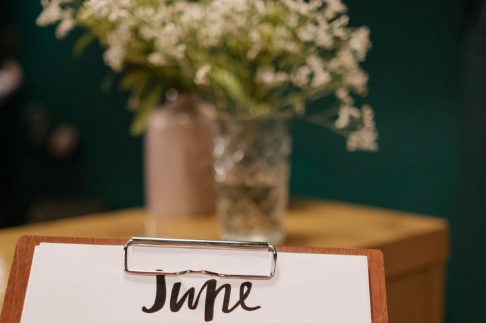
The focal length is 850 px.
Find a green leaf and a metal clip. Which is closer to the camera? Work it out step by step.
Green leaf: pixel (145, 110), depth ≈ 101.9 cm
Metal clip: pixel (200, 246), depth ≈ 65.0 cm
Depths: 65.0 < 101.9
Answer: metal clip
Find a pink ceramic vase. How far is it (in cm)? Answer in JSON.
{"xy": [179, 159], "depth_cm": 103.6}
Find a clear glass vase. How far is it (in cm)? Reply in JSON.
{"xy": [252, 177], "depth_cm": 90.1}
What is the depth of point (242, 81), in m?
0.899
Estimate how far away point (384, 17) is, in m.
1.375
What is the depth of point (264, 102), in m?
0.915
